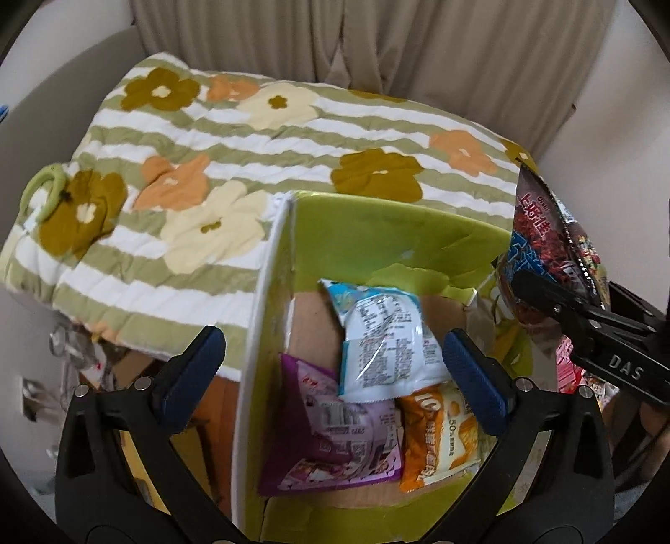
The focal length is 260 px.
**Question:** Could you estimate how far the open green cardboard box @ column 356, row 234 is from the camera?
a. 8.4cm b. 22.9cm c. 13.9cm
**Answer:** b

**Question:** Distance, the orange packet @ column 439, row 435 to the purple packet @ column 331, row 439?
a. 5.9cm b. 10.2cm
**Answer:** b

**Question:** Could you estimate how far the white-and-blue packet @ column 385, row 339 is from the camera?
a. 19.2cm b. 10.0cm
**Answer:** a

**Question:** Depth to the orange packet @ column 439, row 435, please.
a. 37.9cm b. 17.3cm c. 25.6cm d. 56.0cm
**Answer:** b

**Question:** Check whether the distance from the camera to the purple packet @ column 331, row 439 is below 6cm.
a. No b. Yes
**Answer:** a

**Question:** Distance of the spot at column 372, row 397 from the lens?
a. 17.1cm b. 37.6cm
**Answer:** a

